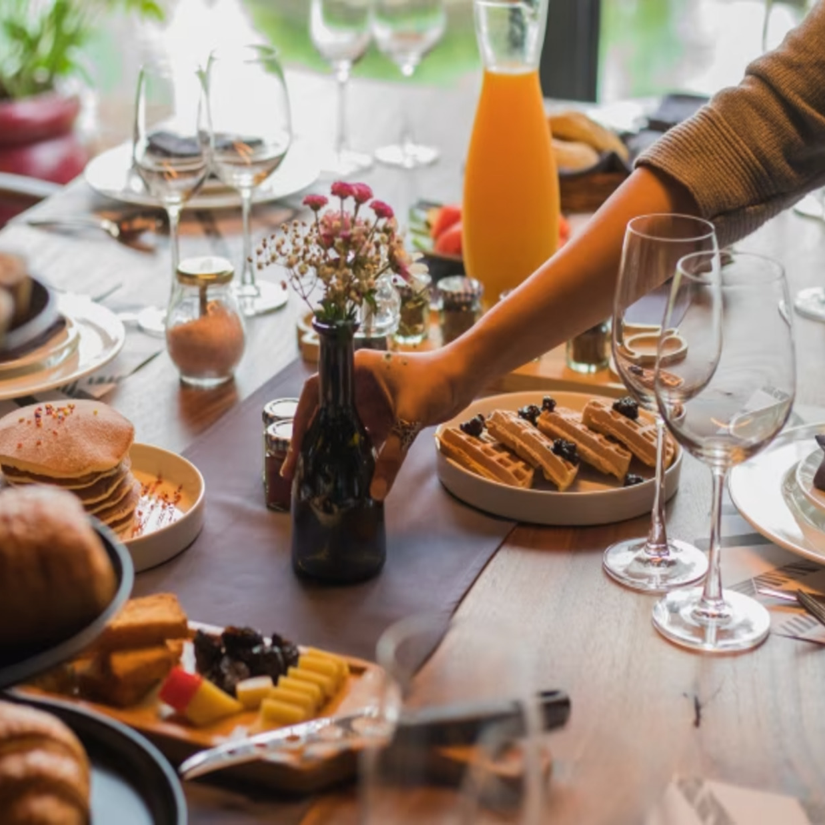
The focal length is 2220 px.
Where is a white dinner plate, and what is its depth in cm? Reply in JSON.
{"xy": [157, 489], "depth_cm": 157.0}
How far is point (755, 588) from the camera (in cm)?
144.2
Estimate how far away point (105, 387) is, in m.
1.759
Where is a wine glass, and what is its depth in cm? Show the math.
Pixel: (725, 413)
Edge pixels: (708, 651), (734, 252)
Apparent size = sqrt((734 - 708)**2 + (651 - 252)**2) = 400 px
Real size ~ 24.6 cm
Depth = focal length * real size / apparent size = 2220 * 24.6 / 400 = 136.5 cm
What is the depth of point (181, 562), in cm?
148.1
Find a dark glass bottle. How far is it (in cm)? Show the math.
Pixel: (336, 477)
Edge pixels: (334, 326), (336, 583)
Apparent size = sqrt((336 - 334)**2 + (583 - 326)**2) = 257 px
Real size ~ 16.7 cm
Depth = focal length * real size / apparent size = 2220 * 16.7 / 257 = 144.3 cm
